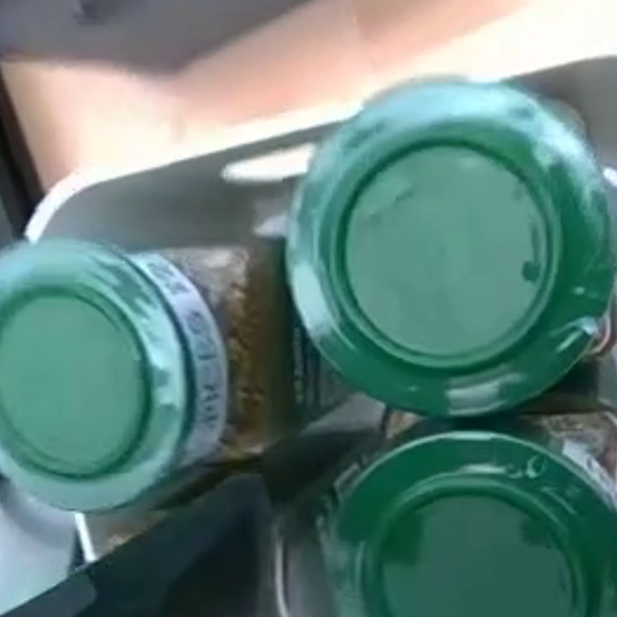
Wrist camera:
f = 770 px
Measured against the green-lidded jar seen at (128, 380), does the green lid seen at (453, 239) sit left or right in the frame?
right
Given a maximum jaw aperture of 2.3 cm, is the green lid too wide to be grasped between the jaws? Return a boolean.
true
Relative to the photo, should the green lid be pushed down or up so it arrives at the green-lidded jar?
down
